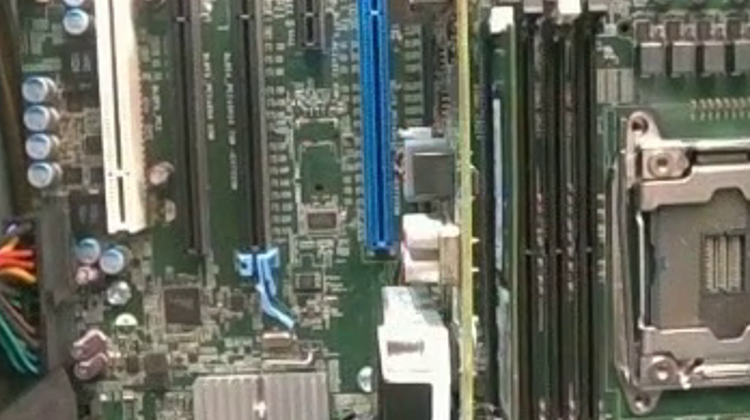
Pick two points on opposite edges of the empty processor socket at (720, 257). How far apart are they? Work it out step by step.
Actual span ≈ 8.4 cm
Endpoints: (719, 140), (723, 387)
Apparent span = √((723 − 719)² + (387 − 140)²) = 247 px
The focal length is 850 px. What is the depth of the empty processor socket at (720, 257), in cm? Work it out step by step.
Depth = focal length × actual span / apparent span = 850 × 8.4 / 247 = 28.9 cm
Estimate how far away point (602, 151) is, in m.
0.283
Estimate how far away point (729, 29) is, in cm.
28.1
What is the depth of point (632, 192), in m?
0.282
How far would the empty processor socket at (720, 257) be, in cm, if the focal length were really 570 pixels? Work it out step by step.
Depth = focal length × actual span / apparent span = 570 × 8.4 / 247 = 19.4 cm
